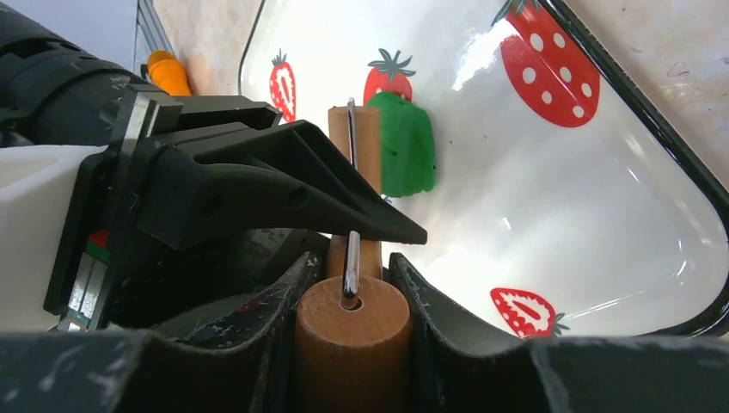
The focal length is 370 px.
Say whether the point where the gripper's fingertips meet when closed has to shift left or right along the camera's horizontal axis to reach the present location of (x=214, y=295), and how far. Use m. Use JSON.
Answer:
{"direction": "left", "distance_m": 0.048}

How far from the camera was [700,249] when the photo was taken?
0.15 m

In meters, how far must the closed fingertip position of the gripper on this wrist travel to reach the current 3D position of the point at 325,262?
0.02

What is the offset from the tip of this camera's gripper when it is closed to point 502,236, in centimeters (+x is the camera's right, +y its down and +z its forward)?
(8.4, -0.5, 6.6)

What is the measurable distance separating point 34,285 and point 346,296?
2.97 inches

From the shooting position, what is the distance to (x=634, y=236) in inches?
6.54

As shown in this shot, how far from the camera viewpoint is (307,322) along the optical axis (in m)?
0.08

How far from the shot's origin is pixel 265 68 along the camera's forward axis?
14.65 inches

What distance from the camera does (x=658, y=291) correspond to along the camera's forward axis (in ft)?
0.54

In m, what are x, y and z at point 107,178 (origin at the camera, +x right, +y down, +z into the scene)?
(-0.063, -0.007, 0.090)

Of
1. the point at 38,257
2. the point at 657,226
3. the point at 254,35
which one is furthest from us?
the point at 254,35

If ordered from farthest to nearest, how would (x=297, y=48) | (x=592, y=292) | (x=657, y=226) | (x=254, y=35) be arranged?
(x=254, y=35)
(x=297, y=48)
(x=592, y=292)
(x=657, y=226)

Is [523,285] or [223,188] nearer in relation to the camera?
[223,188]

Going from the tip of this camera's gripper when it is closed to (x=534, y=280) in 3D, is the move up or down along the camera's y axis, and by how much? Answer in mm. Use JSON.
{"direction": "down", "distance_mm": 19}

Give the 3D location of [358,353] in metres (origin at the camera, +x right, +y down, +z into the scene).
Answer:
(-0.001, 0.029, 0.075)

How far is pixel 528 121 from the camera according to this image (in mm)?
191

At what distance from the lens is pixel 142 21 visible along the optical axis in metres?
0.66

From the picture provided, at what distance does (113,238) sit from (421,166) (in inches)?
7.20

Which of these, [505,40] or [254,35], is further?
[254,35]

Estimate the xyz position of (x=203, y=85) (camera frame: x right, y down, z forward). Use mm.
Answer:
(-222, -170, 508)

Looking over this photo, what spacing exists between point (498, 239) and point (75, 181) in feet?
0.65

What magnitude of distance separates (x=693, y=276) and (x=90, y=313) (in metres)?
0.22

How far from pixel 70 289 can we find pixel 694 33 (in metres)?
0.23

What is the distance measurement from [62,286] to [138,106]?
0.167 ft

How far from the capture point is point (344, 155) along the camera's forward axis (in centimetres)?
18.4

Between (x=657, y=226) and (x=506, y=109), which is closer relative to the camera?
(x=657, y=226)

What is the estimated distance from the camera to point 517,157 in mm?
199
